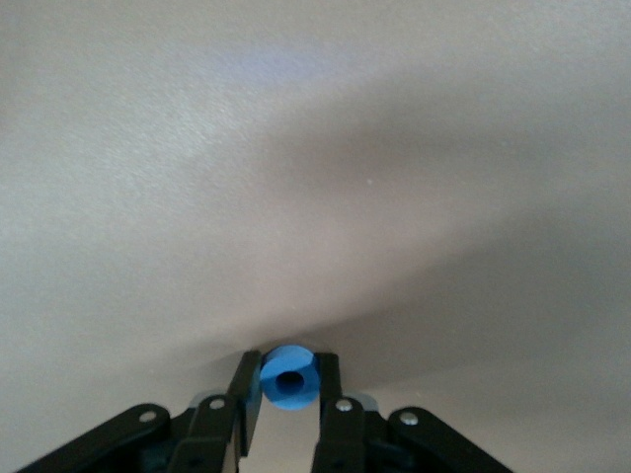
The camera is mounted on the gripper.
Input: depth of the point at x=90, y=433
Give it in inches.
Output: 4.1
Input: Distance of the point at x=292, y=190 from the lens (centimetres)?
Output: 14.1
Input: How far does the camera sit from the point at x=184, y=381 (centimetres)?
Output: 16.3
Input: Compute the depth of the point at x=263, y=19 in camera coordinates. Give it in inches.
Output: 5.0
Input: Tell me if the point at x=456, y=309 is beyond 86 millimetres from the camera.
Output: Yep.
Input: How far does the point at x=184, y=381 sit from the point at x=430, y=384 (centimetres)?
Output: 10.4
